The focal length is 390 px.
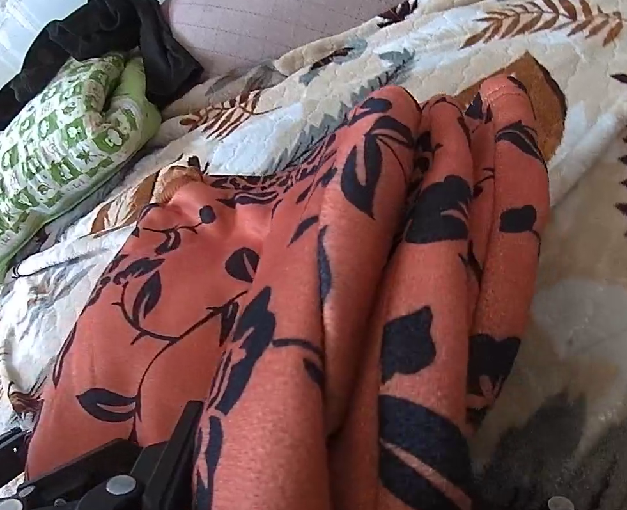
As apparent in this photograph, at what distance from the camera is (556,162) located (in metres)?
0.182

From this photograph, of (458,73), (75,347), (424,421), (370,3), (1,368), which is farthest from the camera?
(370,3)

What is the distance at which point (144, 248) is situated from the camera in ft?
0.605

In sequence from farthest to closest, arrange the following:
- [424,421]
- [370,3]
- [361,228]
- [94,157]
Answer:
[94,157], [370,3], [361,228], [424,421]

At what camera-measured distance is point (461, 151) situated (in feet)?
0.333

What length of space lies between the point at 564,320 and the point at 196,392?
145mm

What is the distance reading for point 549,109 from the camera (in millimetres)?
215

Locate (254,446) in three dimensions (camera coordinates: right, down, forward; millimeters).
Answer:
(-9, 31, 58)

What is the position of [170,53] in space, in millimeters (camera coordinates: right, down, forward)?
(-195, -297, 486)

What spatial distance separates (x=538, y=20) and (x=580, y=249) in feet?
0.910

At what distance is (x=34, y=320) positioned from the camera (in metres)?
0.384

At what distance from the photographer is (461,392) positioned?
0.210 feet

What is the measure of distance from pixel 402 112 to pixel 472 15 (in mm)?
337

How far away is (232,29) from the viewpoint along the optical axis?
46.3 cm

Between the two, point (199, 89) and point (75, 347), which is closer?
point (75, 347)

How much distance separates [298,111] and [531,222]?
30.5 cm

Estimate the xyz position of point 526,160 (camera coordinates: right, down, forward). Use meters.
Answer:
(0.061, -0.028, 0.098)

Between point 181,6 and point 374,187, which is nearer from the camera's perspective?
point 374,187

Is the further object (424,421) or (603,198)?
(603,198)

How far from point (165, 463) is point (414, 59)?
0.369m

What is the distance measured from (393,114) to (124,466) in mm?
154

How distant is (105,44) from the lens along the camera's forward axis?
516mm

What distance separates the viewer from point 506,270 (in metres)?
0.082
